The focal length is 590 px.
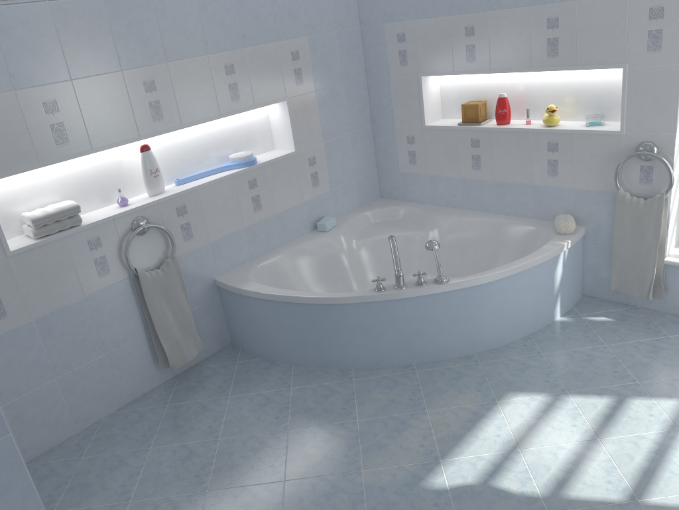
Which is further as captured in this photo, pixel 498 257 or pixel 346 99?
pixel 346 99

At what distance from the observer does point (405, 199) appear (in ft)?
14.0

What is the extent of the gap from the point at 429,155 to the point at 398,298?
1377 millimetres

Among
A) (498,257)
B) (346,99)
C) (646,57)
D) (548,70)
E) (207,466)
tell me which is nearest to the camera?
(207,466)

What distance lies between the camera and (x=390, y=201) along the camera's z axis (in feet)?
14.2

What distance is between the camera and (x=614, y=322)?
3.26m

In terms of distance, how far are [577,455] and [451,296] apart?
3.11 feet

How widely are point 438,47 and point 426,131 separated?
1.80 ft

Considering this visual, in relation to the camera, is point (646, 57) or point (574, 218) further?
point (574, 218)

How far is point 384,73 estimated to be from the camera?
3.99 meters

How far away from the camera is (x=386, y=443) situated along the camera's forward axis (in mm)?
2617

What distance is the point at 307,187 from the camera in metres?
3.88

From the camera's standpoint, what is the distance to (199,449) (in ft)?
9.05

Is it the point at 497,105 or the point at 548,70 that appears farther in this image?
the point at 497,105

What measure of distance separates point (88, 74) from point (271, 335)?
161cm

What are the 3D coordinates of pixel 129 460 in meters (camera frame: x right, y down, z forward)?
(-0.98, 0.96, 2.75)

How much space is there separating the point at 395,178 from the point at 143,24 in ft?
6.65

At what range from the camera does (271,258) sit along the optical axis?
3.66 meters

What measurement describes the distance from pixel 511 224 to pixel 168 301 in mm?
2095

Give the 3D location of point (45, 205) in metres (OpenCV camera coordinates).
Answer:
(-1.44, -0.24, 2.89)

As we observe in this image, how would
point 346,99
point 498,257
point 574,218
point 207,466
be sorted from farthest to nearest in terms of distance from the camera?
point 346,99
point 498,257
point 574,218
point 207,466

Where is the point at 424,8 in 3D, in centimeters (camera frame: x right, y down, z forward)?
(52, -151, 360)

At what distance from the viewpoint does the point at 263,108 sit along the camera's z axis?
3747 millimetres
